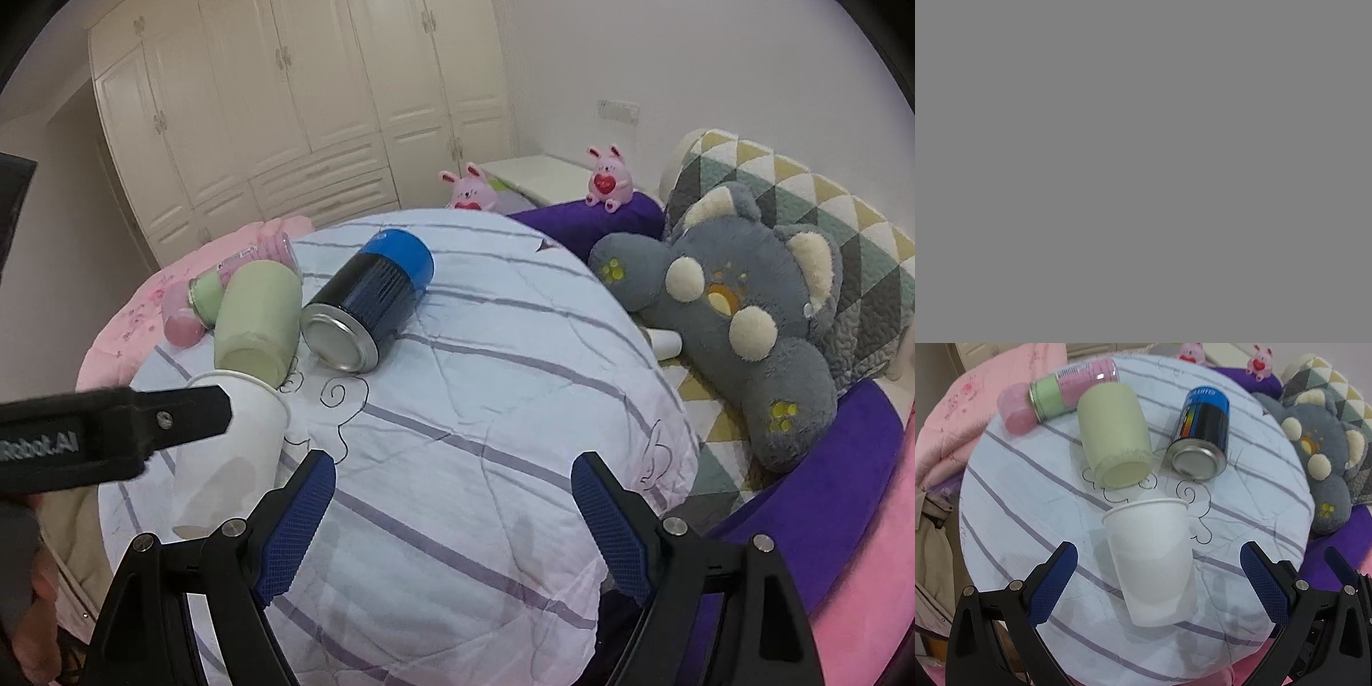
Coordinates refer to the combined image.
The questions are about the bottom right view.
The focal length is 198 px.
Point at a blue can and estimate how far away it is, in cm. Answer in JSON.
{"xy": [1200, 433], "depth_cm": 18.1}
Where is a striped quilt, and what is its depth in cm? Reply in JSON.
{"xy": [1034, 507], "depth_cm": 18.8}
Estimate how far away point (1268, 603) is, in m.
0.067
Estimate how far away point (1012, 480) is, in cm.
20.2
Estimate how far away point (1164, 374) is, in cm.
33.6
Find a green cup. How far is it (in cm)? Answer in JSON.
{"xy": [1114, 436], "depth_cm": 17.2}
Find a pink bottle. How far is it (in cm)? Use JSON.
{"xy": [1072, 385], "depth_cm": 22.6}
